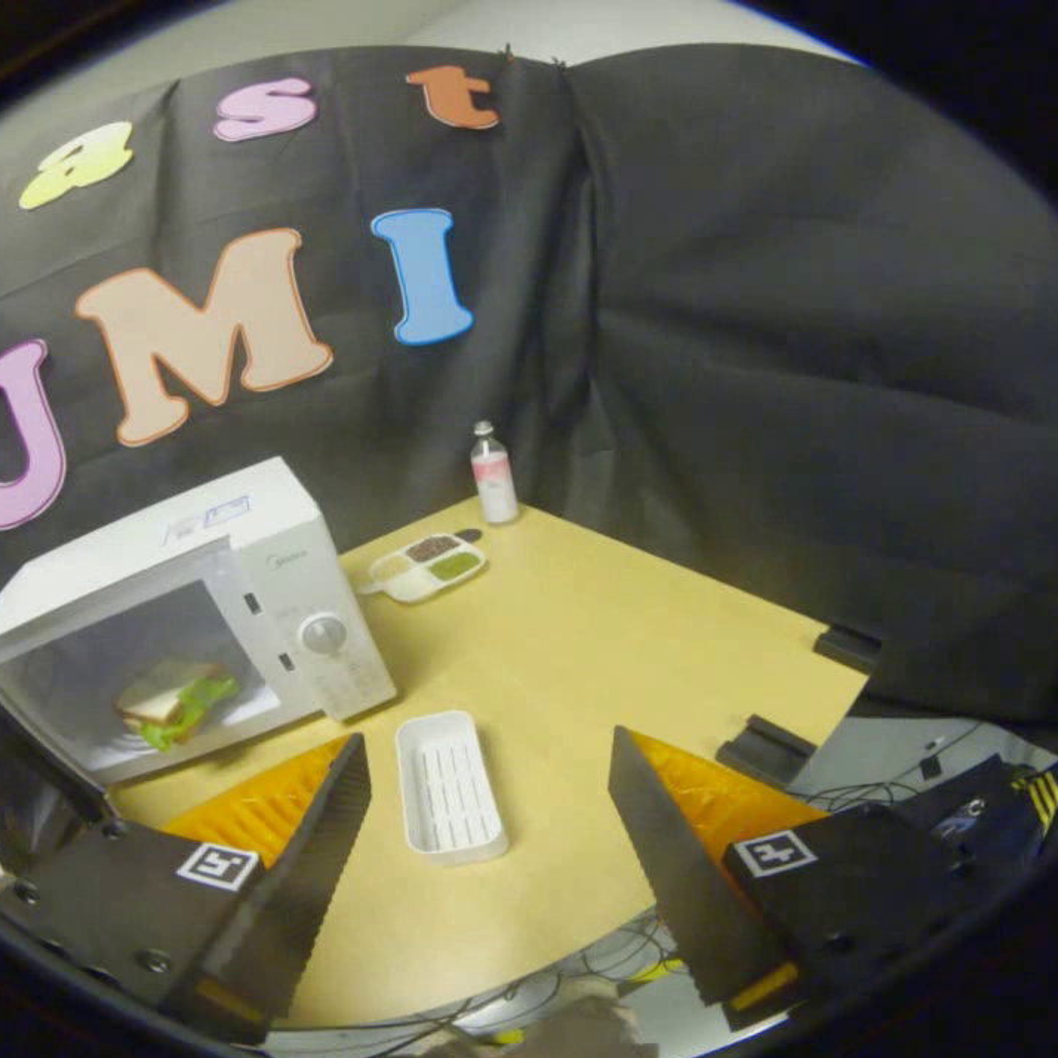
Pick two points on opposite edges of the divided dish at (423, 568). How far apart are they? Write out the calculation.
Actual size ≈ 17.7 cm
Opposite edges: (372, 592), (474, 545)
Size in pixels = sqrt((474 - 372)^2 + (592 - 545)^2) = 112 px
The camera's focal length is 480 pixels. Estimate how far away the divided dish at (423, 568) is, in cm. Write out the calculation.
Depth = focal length * actual size / size in pixels = 480 * 17.7 / 112 = 75.9 cm
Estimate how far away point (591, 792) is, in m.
0.34
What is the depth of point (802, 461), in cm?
75.4
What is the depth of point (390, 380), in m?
0.76
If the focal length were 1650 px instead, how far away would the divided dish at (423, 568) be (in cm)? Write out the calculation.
Depth = focal length * actual size / size in pixels = 1650 * 17.7 / 112 = 260.8 cm
